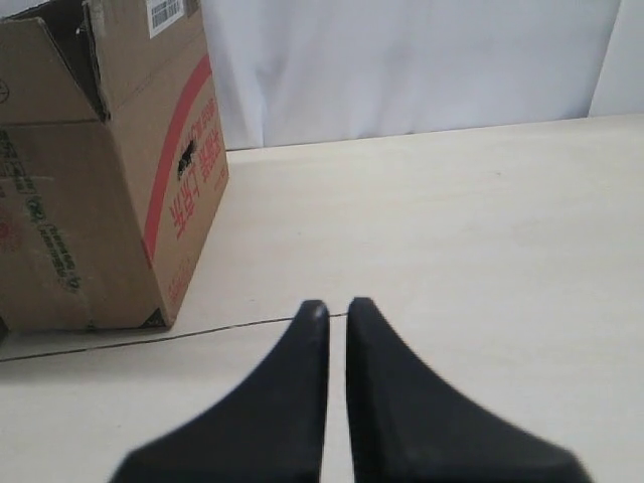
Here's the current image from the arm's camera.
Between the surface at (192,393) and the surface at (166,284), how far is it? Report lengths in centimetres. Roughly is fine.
9 cm
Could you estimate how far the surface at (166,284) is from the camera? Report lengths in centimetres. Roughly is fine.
39 cm
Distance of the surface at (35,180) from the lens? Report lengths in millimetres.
326 mm
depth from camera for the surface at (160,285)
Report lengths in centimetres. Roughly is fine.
38 cm
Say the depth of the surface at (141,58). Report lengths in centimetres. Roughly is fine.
35 cm
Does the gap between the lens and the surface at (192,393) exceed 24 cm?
yes
